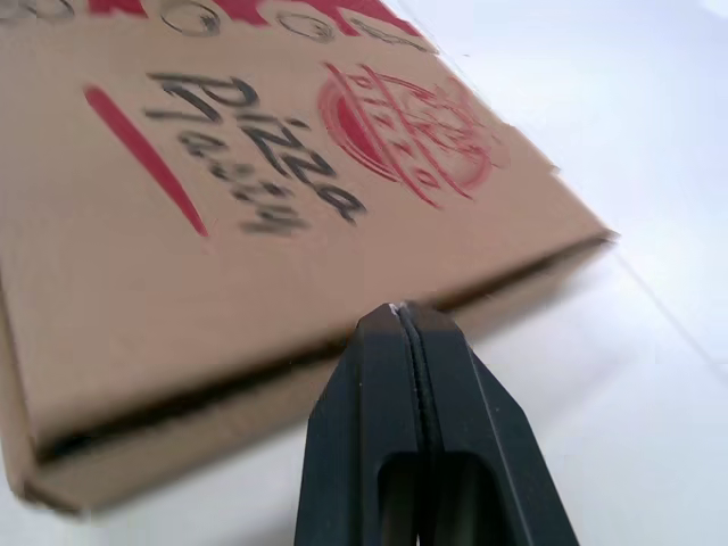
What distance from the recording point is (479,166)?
169 millimetres

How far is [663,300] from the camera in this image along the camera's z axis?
0.200m

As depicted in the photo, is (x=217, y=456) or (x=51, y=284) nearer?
(x=51, y=284)

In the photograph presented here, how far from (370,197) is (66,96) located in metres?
0.089

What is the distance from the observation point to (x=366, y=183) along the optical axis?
14.0 cm

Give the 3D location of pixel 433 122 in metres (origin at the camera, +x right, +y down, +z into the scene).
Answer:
(0.028, -0.059, 0.177)

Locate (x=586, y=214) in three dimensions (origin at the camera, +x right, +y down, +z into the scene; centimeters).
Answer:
(8.7, -2.2, 17.2)

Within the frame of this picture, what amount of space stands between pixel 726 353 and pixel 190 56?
9.66 inches

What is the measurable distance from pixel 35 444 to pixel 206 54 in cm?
13.2

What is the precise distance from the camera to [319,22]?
198mm

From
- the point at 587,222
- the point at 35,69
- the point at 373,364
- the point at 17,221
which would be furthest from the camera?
the point at 587,222

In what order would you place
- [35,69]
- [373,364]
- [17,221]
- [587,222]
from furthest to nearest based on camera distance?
[587,222]
[35,69]
[17,221]
[373,364]

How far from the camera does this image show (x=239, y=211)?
116 millimetres

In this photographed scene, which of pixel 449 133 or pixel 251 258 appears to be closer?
pixel 251 258

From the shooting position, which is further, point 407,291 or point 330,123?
point 330,123

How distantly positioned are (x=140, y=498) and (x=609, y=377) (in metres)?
0.166

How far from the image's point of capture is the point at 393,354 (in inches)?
2.93

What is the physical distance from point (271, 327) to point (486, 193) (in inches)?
3.84

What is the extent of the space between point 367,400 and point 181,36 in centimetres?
15.1

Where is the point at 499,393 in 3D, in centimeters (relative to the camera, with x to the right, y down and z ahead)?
(2.1, 1.9, 6.9)

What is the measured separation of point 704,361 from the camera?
0.187m

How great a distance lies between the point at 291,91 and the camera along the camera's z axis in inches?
6.20

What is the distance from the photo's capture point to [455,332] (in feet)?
0.263
